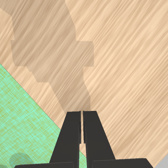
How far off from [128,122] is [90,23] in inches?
5.22

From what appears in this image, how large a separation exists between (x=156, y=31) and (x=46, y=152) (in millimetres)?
208

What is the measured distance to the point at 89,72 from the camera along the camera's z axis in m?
0.098

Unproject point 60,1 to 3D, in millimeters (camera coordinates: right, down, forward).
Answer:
(-26, -91, 88)

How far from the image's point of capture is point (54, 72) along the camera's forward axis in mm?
98

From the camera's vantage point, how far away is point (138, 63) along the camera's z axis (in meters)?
0.097

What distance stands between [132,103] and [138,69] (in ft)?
0.142

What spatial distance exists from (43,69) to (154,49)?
137 mm

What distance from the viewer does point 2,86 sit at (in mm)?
98

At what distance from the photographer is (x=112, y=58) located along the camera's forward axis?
0.316 ft

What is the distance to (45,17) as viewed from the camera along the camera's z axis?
9.0 cm

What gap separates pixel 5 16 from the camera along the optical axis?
8.9cm

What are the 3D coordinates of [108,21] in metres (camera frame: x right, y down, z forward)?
(0.028, -0.072, 0.091)

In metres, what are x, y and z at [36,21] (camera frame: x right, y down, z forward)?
(-0.054, -0.071, 0.090)

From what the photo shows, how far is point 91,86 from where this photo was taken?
0.329 feet

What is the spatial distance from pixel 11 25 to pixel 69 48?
0.070 metres

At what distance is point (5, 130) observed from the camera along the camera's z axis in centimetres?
10.6

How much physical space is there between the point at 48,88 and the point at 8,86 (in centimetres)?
4.8
